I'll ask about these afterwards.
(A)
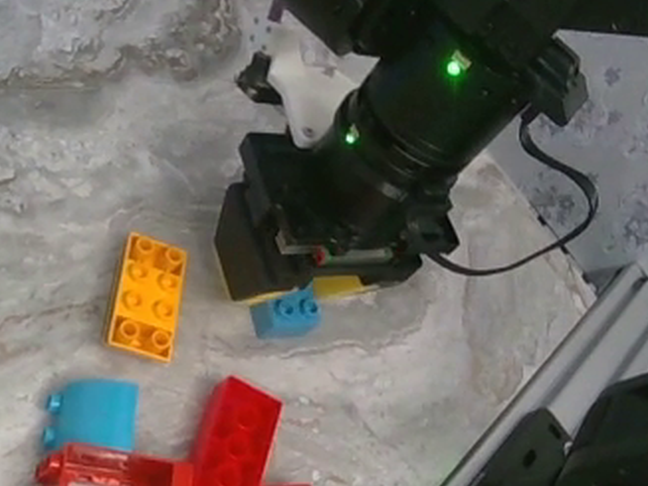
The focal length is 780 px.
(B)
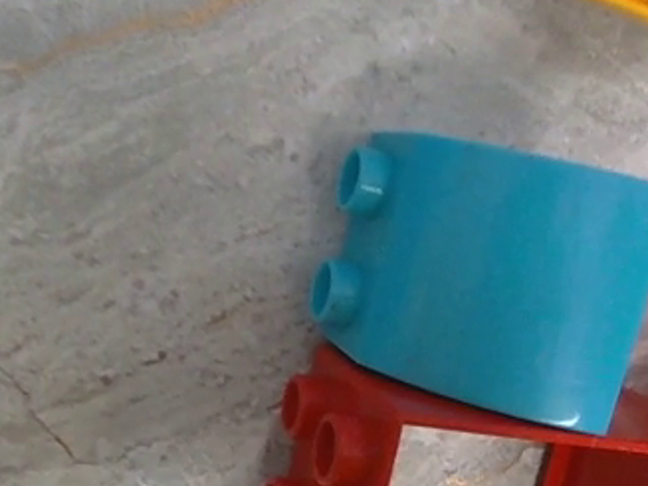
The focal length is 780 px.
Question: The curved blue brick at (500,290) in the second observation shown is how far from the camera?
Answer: 3.7 inches

